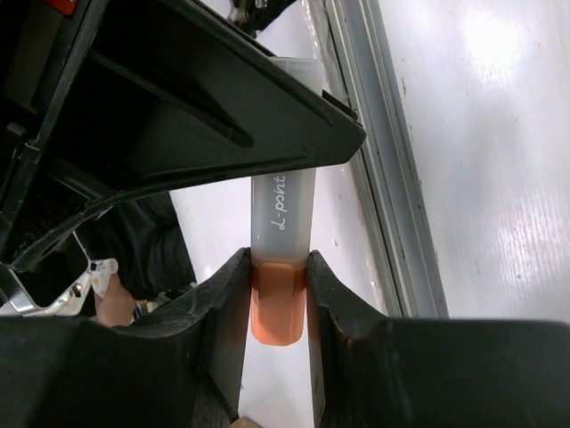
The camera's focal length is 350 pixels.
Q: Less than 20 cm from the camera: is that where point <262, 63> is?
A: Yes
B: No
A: A
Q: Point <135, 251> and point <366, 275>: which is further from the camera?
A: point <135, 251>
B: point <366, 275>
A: A
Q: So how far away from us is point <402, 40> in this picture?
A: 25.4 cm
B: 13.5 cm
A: A
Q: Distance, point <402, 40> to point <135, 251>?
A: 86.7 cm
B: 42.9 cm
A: A
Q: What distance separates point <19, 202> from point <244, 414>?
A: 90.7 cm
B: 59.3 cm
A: A
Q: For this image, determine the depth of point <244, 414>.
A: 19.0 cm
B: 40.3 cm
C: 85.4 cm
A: C
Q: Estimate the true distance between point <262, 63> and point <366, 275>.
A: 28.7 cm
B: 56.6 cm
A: A
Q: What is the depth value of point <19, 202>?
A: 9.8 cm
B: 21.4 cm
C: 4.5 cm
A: A
